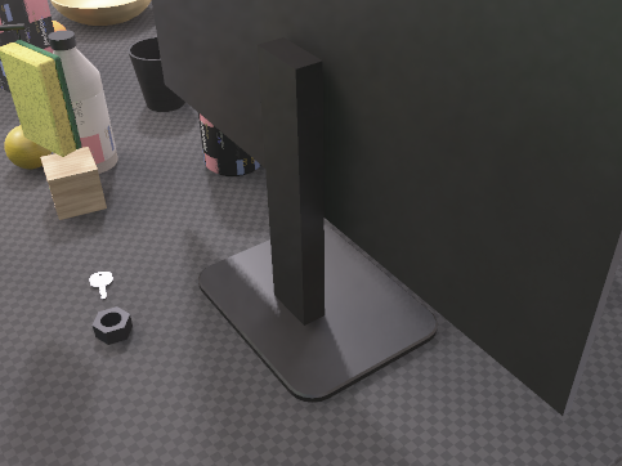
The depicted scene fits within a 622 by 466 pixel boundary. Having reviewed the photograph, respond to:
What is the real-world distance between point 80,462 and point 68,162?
1.287ft

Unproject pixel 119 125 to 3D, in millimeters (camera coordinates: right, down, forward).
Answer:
(-274, -153, 1056)

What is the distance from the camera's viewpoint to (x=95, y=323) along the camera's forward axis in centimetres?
71.4

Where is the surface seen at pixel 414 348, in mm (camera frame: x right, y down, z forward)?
(99, 110, 696)

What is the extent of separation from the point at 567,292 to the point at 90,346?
468 millimetres

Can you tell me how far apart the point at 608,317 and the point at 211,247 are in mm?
431

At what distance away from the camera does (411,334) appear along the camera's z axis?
0.704 m

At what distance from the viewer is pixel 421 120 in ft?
1.605

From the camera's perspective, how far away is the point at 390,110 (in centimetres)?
51.4

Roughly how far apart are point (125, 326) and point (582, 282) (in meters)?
0.452

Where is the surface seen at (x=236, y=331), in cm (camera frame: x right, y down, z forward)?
(-7.4, 9.8, 72.5)

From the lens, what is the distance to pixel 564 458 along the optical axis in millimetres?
600

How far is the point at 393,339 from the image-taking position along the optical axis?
699 mm

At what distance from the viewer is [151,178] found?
3.104 ft

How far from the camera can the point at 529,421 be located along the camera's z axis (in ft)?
2.070

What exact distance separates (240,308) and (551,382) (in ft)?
1.148

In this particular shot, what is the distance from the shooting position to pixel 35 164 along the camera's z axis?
3.105 ft
